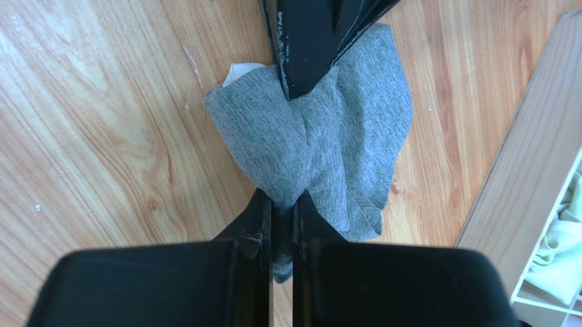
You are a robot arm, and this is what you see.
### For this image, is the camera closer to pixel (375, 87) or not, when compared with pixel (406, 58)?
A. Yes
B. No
A.

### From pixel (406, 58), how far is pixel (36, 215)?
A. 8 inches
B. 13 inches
A.

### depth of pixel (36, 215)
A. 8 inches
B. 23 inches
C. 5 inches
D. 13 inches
C.

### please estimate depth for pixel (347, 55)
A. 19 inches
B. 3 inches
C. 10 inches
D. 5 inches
D.

